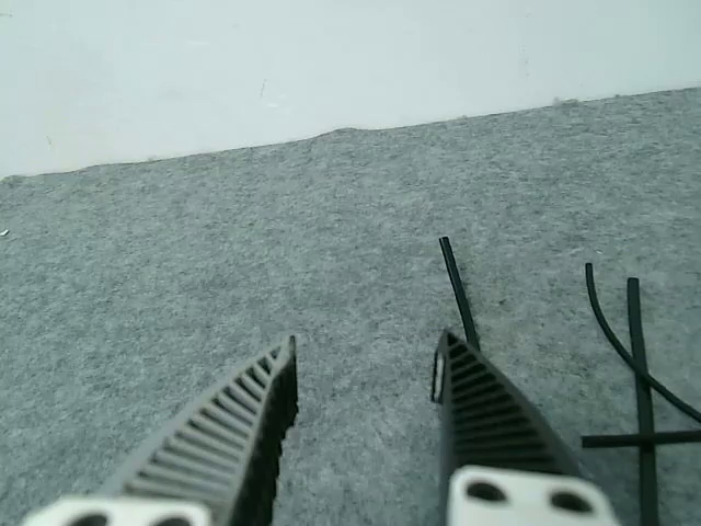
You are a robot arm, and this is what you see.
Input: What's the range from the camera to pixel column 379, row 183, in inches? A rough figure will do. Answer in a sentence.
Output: In this image, the depth of pixel column 379, row 183 is roughly 15 in.
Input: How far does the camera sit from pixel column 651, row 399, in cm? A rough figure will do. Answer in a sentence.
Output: The z-distance from the camera to pixel column 651, row 399 is 21 cm.
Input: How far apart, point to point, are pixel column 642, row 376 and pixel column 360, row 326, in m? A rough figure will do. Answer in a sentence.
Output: A straight line from pixel column 642, row 376 to pixel column 360, row 326 would be 0.14 m long.
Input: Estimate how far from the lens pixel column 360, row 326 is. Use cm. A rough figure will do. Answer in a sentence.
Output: The camera is separated from pixel column 360, row 326 by 28 cm.
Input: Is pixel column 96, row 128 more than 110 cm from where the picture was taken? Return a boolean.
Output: false
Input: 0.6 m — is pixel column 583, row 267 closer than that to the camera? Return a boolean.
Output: true
